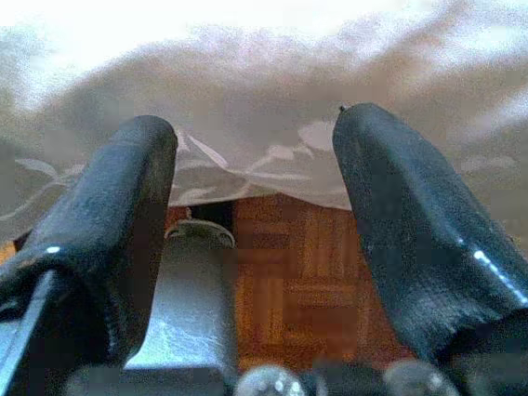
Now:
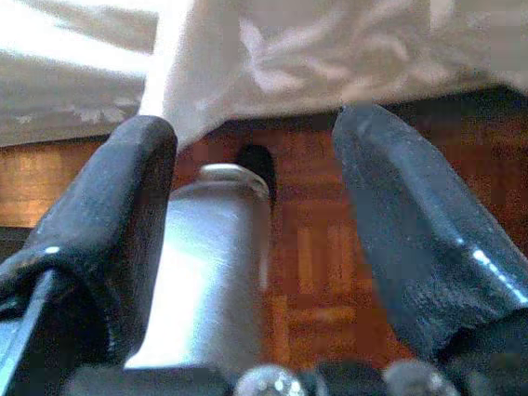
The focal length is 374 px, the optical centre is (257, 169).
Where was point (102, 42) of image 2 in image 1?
out of view
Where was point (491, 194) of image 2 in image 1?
hidden
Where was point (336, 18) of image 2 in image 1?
hidden
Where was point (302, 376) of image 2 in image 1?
on the gripper
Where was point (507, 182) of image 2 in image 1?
hidden
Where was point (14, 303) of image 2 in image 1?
on the gripper
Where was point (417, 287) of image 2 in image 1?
on the gripper
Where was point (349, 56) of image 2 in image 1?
hidden
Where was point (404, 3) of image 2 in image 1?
hidden
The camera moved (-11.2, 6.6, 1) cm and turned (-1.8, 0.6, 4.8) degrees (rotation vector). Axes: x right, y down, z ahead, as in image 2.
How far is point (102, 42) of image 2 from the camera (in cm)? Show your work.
In image 1: out of view, so can't triangulate
Depth by eye ~ 21.7 cm
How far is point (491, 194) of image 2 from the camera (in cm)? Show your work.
In image 1: hidden, so can't triangulate
Depth by eye ~ 66.8 cm
